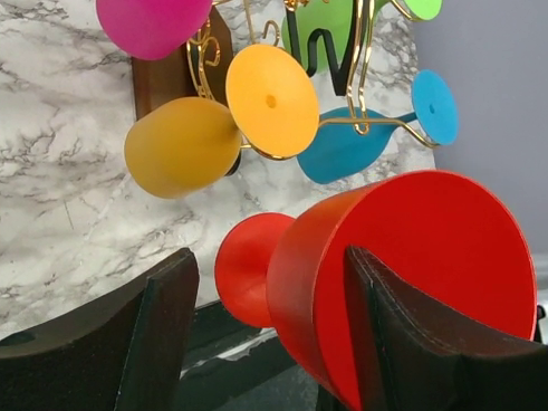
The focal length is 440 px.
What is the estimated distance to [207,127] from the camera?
33.1 centimetres

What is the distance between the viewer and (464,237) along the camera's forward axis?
159mm

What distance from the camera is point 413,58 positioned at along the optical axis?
0.883 metres

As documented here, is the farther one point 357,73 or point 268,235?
point 357,73

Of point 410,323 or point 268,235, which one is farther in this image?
point 268,235

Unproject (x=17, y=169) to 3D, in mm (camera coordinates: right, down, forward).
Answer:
(-253, -36, 438)

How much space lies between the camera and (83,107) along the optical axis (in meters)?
0.480

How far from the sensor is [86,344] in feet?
0.233

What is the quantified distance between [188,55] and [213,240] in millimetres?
232

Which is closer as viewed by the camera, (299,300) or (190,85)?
(299,300)

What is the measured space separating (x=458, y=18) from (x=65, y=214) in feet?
2.633

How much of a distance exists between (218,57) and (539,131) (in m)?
0.598

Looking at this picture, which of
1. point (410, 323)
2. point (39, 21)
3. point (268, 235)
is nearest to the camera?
point (410, 323)

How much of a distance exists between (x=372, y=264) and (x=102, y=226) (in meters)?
0.422

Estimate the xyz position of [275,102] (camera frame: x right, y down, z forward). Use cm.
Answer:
(0.1, -6.8, 28.9)

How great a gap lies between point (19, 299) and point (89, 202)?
0.116 m

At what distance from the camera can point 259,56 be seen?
0.923 feet

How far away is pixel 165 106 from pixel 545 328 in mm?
402

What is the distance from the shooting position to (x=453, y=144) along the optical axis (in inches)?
35.44

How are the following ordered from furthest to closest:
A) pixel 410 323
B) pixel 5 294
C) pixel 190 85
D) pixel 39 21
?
pixel 190 85 → pixel 39 21 → pixel 5 294 → pixel 410 323

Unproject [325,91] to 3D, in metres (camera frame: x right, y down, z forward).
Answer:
(0.085, -0.188, 0.714)

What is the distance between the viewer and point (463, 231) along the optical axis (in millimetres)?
158

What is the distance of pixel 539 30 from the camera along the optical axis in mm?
748
